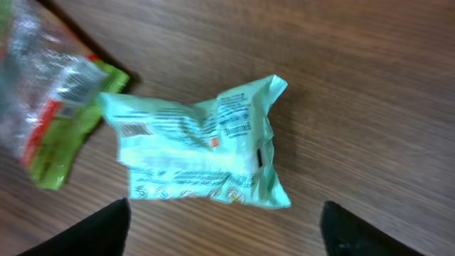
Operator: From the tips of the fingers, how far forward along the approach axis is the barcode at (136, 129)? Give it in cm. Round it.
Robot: 5 cm.
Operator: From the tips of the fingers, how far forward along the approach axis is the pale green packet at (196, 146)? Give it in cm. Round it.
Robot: 4 cm.
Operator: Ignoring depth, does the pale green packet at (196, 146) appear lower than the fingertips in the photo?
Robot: No.
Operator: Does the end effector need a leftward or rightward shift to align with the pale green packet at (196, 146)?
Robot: Left.
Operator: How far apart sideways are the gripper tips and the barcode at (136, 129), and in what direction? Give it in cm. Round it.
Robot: 5 cm to the left.
